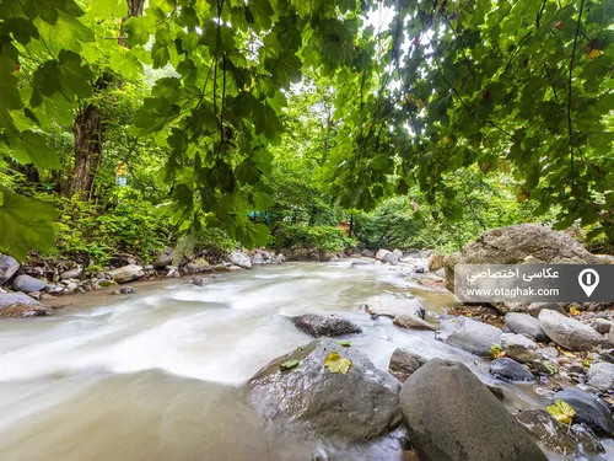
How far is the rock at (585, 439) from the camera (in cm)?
193.3
